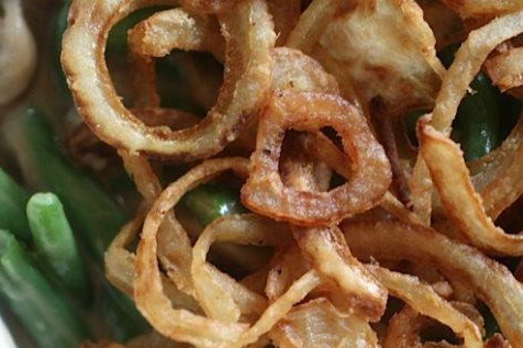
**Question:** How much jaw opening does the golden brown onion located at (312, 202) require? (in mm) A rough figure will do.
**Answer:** About 26 millimetres.

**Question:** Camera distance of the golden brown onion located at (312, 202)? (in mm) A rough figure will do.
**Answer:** About 294 millimetres.

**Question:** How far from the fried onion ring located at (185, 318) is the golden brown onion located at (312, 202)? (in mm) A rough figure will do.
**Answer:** About 32 millimetres.

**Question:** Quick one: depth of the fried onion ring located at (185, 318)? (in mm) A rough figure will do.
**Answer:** About 294 millimetres.

